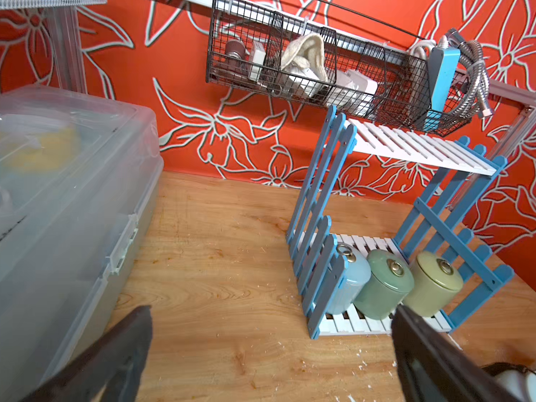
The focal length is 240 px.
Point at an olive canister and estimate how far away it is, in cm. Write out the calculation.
Location: (388, 287)
Endpoints: (376, 319), (395, 255)
Span in pixels = sqrt((395 - 376)^2 + (319 - 255)^2) = 67 px
True span: about 10.8 cm
Depth = focal length * true span / span in pixels = 240 * 10.8 / 67 = 38.7 cm
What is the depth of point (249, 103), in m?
0.602
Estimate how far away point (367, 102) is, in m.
0.472
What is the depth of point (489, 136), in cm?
77.3
